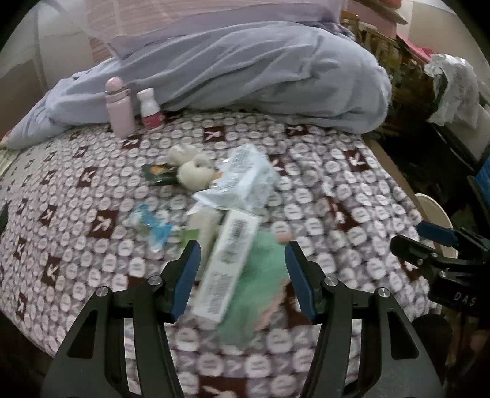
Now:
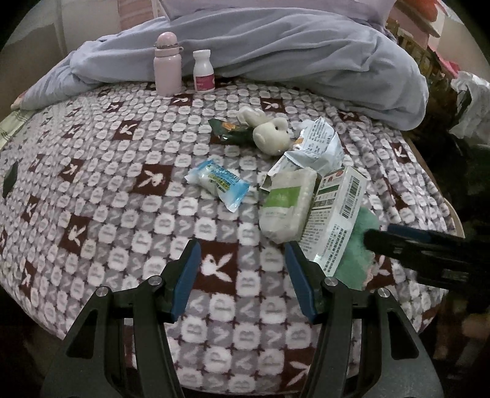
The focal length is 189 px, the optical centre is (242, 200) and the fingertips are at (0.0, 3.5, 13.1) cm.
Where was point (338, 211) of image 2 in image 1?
[217, 258]
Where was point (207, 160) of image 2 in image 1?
[143, 204]
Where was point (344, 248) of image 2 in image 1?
[233, 290]
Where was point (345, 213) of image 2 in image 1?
[228, 259]
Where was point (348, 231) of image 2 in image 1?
[234, 276]
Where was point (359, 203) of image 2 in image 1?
[247, 246]
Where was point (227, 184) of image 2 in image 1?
[149, 228]
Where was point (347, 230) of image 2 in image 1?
[233, 274]
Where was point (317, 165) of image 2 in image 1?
[227, 201]
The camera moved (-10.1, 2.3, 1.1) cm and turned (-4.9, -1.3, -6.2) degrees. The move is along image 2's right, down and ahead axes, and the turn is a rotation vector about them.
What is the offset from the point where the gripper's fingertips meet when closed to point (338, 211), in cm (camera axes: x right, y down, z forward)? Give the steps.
In image 1: (217, 258)
Lens distortion: too large to triangulate
Estimated depth ≈ 14.3 cm
Right of the camera ≈ 8.0 cm
Down from the camera ≈ 0.9 cm
Offset = (right, down, depth) − fingertips = (8.0, 0.9, 14.3) − (0.0, 3.5, 13.1) = (8.0, -2.6, 1.2) cm
Between the fingers? no
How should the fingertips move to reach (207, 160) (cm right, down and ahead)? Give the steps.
In image 1: (143, 204)
Lens distortion: too large to triangulate
Estimated depth ≈ 27.5 cm
Right of the camera ≈ -5.3 cm
Down from the camera ≈ -5.9 cm
Offset = (right, down, depth) − fingertips = (-5.3, -5.9, 27.5) − (0.0, 3.5, 13.1) = (-5.3, -9.4, 14.4) cm
Between the fingers? no
